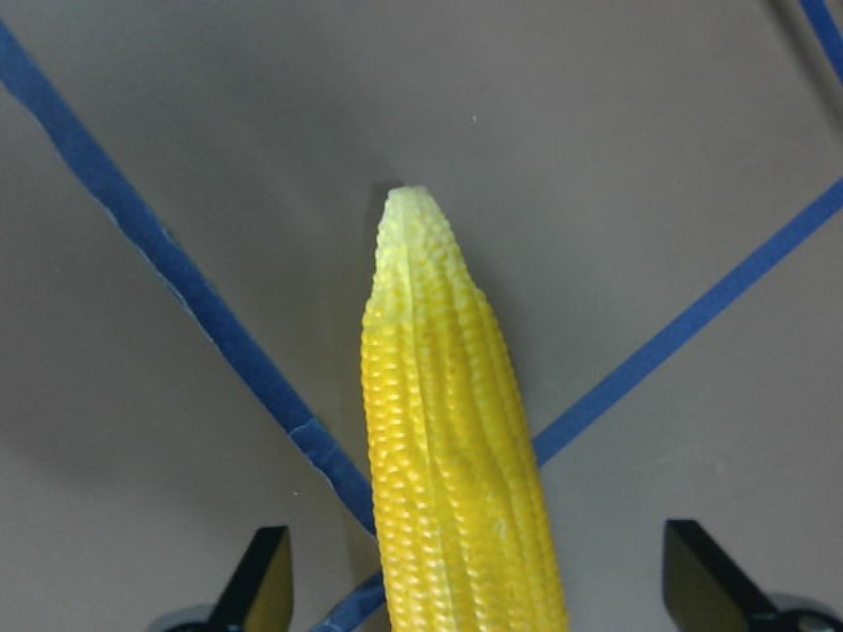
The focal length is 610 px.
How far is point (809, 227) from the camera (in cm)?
23.4
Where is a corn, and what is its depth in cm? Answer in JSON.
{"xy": [461, 514], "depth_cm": 15.7}
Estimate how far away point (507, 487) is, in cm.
16.1
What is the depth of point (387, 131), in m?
0.190
